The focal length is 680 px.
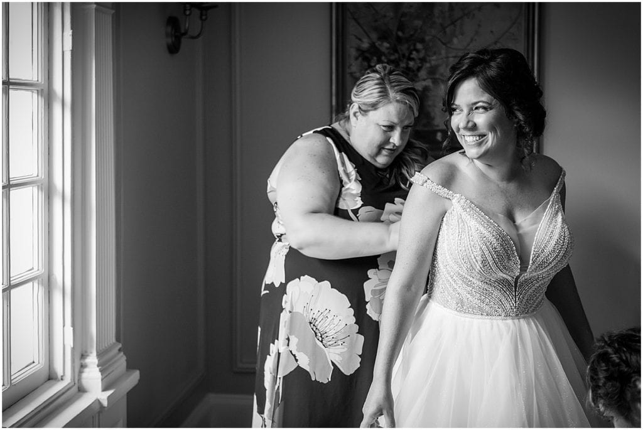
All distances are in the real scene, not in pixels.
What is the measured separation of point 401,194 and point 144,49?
1179 millimetres

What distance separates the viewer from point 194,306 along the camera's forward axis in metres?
3.26

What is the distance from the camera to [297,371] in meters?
1.96

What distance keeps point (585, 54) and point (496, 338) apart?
2.02m

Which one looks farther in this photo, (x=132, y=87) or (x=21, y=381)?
(x=132, y=87)

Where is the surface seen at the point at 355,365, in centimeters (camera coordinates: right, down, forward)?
(10, 43, 193)

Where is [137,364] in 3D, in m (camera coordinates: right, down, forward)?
(-0.69, 0.56, 2.55)

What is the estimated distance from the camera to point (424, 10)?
313 cm

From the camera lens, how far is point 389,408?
60.6 inches

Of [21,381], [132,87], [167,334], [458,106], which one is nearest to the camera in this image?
[458,106]

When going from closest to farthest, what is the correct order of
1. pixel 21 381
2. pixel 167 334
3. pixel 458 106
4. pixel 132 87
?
pixel 458 106 → pixel 21 381 → pixel 132 87 → pixel 167 334

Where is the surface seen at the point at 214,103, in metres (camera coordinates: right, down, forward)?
(-0.52, -0.54, 3.30)

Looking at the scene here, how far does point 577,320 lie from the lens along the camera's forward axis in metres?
1.73

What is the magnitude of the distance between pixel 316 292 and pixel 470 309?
504mm

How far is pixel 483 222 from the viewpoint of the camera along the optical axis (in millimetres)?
1497

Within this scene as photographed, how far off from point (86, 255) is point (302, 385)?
77cm

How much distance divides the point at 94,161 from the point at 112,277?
0.38 meters

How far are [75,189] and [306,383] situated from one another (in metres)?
0.89

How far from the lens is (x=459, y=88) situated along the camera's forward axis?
1.48 meters

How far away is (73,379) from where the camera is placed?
80.7 inches

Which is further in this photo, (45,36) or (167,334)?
(167,334)

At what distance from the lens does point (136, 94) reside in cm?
246

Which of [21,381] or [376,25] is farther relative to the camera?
[376,25]
